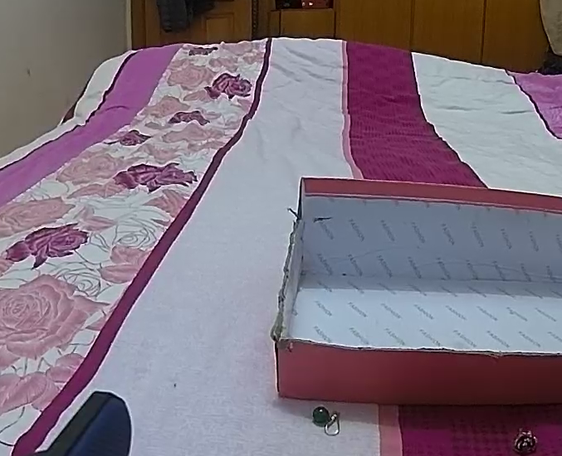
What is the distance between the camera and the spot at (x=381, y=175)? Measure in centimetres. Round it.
68 cm.
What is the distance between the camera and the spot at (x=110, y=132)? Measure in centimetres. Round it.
95 cm.
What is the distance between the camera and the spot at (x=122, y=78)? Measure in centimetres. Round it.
123 cm.
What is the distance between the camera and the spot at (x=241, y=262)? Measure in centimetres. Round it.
46 cm.
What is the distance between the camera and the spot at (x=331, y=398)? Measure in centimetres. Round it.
30 cm.
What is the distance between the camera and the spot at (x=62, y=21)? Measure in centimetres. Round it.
237 cm.
